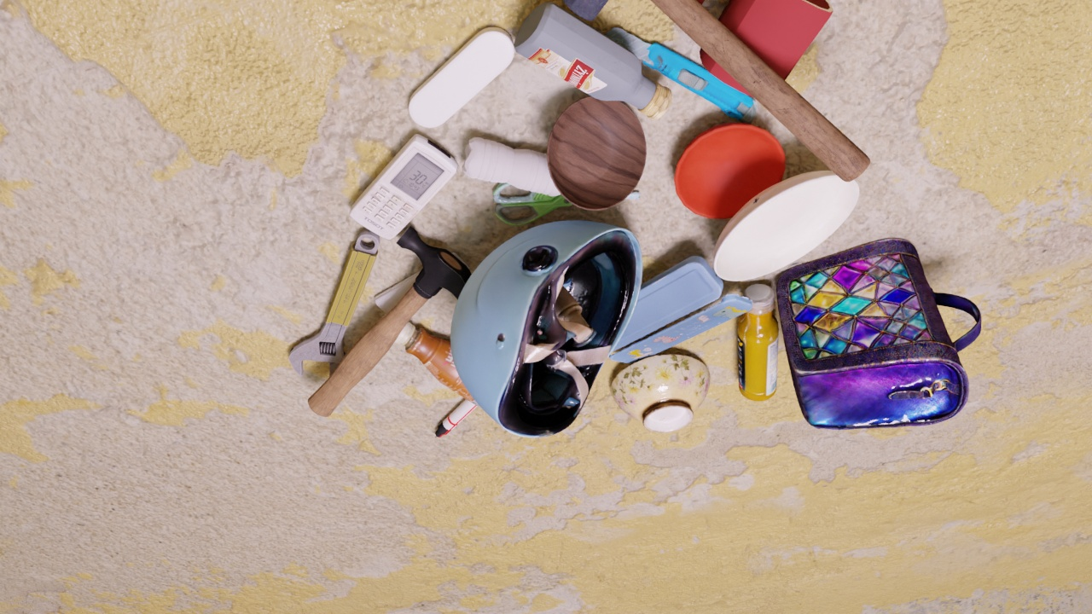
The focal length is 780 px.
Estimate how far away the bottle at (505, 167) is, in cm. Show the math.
Opposite edges: (463, 169), (559, 191)
Actual size ≈ 10.8 cm
Apparent size = sqrt((559 - 463)^2 + (191 - 169)^2) = 98 px
Distance from the camera = focal length * actual size / apparent size = 780 * 10.8 / 98 = 86.0 cm
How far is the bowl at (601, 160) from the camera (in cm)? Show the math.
Opposite edges: (592, 97), (592, 210)
Actual size ≈ 12.1 cm
Apparent size = 210 - 97 = 113 px
Distance from the camera = focal length * actual size / apparent size = 780 * 12.1 / 113 = 83.5 cm
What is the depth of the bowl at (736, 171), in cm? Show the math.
Opposite edges: (675, 169), (785, 169)
Actual size ≈ 12.3 cm
Apparent size = 785 - 675 = 110 px
Distance from the camera = focal length * actual size / apparent size = 780 * 12.3 / 110 = 87.2 cm
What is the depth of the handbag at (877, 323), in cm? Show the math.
Opposite edges: (780, 328), (980, 328)
Actual size ≈ 24.5 cm
Apparent size = 980 - 780 = 200 px
Distance from the camera = focal length * actual size / apparent size = 780 * 24.5 / 200 = 95.5 cm
